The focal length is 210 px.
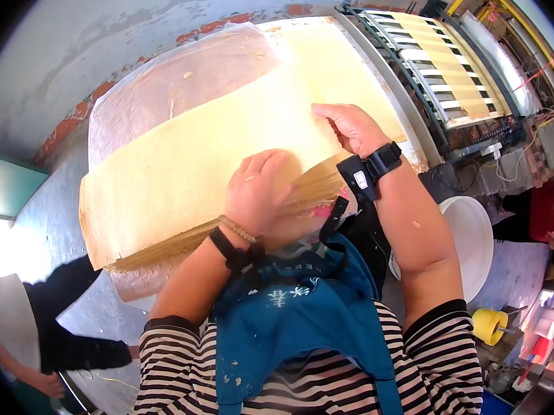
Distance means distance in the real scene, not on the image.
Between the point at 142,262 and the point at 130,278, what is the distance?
100mm

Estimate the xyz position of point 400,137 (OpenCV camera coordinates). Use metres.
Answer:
(0.455, -0.260, 0.662)

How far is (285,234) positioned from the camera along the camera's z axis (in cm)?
49.1

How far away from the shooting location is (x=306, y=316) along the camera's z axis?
227mm

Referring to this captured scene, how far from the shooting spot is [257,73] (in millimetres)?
543

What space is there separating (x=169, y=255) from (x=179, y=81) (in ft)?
1.74

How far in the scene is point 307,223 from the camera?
1.625 ft

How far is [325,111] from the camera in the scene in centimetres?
32.8

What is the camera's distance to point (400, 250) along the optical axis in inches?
10.86

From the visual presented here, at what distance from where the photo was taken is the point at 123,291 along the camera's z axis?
19.25 inches

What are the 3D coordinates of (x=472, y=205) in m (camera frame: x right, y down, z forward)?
(0.800, -0.010, 0.599)

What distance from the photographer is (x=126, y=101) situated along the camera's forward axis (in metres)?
0.55

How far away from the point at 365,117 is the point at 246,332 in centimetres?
35.6

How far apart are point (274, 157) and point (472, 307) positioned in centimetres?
166.6

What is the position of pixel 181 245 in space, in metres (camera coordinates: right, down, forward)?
(-0.228, 0.089, 0.465)

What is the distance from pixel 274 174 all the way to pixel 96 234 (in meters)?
0.49

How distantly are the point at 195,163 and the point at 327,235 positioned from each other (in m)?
0.36

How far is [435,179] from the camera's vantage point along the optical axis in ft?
3.30
